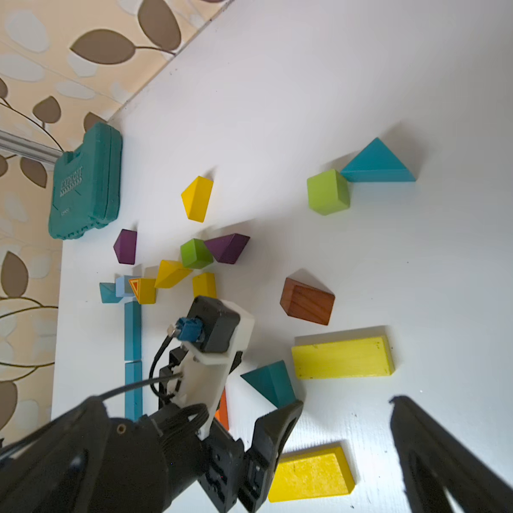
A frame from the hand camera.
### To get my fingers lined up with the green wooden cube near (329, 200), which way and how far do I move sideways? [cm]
7.7 centimeters to the right

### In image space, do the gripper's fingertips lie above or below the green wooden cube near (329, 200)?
below

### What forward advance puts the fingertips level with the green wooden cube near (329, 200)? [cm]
19.5 centimeters

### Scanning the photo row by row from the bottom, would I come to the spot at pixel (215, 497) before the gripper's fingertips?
yes

